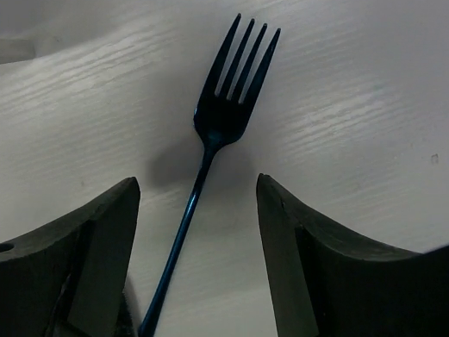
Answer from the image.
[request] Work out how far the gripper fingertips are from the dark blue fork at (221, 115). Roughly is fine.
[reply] approx. 33 mm
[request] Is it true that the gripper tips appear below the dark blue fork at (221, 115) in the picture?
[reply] yes
